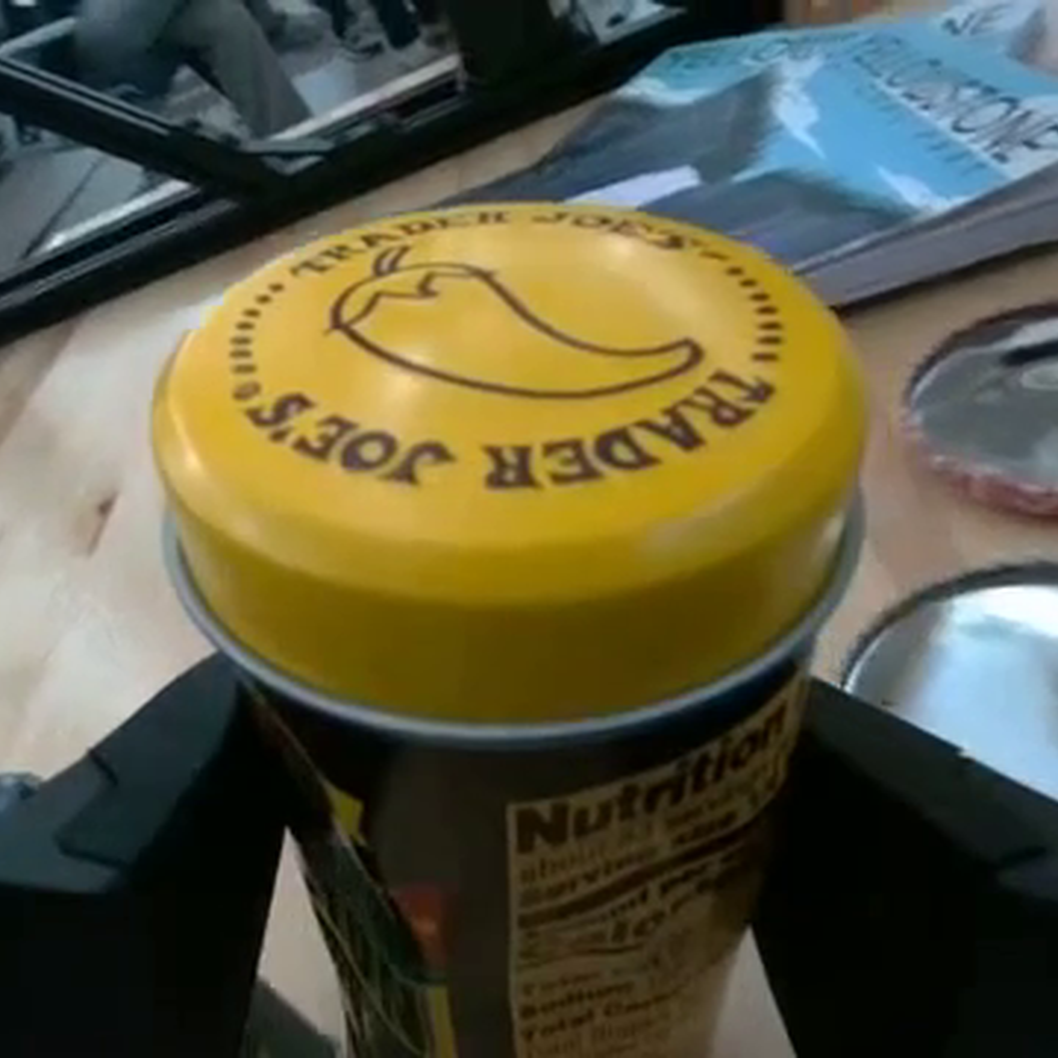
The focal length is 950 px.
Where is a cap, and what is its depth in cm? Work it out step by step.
Pixel: (506, 421)
Edge pixels: (160, 464), (856, 464)
Size in the image = 856 - 160 = 696 px
Actual size ≈ 4.1 cm
Depth = focal length × actual size / size in the image = 950 × 4.1 / 696 = 5.6 cm
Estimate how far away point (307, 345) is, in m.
0.063
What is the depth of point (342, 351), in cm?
6.2
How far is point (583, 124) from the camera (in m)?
0.395
